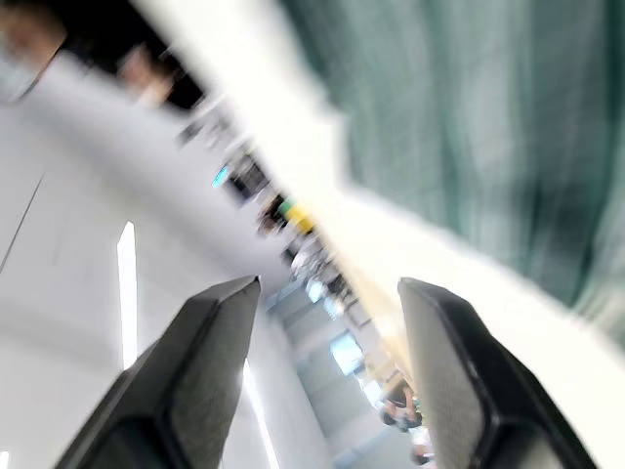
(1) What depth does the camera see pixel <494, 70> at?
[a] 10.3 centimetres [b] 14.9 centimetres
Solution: a
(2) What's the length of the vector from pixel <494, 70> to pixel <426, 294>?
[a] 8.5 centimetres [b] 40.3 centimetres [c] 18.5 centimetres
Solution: a
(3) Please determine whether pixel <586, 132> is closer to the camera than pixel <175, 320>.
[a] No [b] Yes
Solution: a
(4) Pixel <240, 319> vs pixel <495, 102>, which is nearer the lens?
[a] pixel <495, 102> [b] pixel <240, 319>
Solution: b
